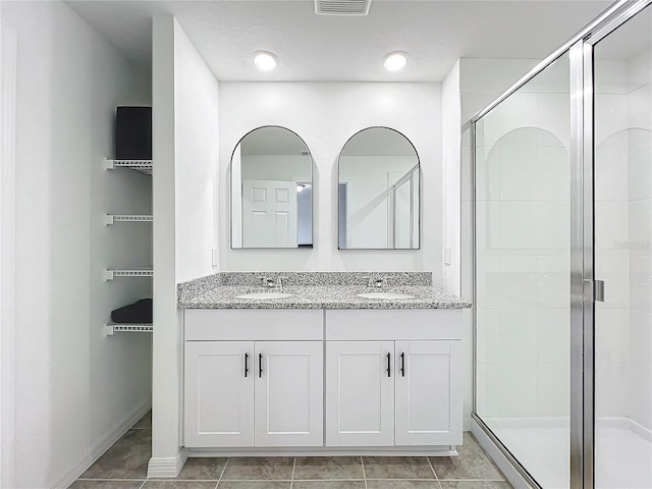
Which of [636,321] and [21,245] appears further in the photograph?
[21,245]

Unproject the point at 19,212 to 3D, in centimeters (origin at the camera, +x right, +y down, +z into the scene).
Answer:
(-126, -13, 185)

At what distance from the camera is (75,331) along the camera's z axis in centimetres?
225

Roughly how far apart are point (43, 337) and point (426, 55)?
2516mm

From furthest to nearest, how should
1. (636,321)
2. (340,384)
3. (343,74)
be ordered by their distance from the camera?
(343,74), (340,384), (636,321)

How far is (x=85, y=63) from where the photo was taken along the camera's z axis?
2357mm

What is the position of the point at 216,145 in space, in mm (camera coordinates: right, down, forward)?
(-757, -687, 3121)

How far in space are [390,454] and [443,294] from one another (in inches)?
37.8

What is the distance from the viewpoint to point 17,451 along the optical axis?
72.7 inches

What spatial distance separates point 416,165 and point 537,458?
1924mm

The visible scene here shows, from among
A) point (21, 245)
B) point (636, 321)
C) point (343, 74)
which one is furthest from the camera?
point (343, 74)

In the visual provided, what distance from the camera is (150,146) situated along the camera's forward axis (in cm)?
254

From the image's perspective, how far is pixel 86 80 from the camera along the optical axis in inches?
93.1

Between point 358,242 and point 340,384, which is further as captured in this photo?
point 358,242

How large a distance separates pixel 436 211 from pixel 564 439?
172 centimetres

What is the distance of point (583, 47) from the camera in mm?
1622

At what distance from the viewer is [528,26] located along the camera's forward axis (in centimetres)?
239

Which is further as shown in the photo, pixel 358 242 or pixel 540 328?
pixel 358 242

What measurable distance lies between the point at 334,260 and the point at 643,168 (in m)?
2.02

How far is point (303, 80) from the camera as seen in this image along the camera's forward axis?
10.3 ft

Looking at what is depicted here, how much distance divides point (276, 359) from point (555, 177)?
1.61m

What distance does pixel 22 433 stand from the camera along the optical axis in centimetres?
187

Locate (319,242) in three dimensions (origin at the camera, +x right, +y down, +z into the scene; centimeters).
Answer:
(-5, -1, 319)
